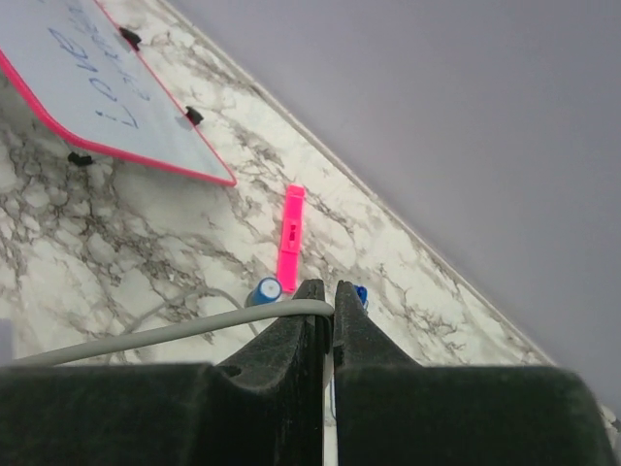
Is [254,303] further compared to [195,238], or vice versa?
[195,238]

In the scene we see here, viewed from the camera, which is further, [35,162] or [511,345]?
[511,345]

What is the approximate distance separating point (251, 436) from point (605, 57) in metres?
0.47

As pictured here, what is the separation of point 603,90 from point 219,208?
462 millimetres

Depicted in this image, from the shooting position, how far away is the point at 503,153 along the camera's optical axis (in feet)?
1.65

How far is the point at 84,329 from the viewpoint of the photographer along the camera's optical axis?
18.02 inches

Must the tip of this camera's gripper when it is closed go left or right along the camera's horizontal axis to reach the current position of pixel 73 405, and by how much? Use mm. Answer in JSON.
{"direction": "left", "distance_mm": 26}

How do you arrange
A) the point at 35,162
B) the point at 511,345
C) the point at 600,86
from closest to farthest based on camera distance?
the point at 600,86
the point at 35,162
the point at 511,345

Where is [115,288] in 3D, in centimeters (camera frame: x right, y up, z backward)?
(-21.5, -6.2, -48.6)

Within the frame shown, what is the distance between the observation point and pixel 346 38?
54.7 cm

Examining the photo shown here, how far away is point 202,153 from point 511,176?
1.274ft

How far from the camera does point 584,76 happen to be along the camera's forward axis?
39.5cm

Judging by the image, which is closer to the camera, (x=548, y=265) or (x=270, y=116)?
(x=548, y=265)

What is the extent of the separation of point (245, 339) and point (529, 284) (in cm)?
41.4

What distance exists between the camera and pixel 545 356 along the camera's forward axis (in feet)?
2.12

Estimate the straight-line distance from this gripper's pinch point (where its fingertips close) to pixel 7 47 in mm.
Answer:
310

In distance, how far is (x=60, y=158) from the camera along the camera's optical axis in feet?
1.75

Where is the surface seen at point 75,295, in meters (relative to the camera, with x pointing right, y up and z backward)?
(-0.250, -0.067, -0.469)

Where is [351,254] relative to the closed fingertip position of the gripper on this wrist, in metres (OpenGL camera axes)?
(0.053, -0.012, -0.462)

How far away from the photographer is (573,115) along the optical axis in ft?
1.39

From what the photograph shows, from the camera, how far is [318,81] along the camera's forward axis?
62.2 centimetres

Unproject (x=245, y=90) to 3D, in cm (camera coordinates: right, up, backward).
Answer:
(-10.3, 22.7, -68.5)

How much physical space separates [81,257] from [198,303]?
0.445 ft

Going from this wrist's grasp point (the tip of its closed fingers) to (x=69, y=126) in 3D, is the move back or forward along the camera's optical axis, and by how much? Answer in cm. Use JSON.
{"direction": "forward", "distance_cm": 15.3}

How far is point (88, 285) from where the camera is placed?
479mm

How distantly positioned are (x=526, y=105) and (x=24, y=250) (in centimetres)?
56.9

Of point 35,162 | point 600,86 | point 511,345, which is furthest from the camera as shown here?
point 511,345
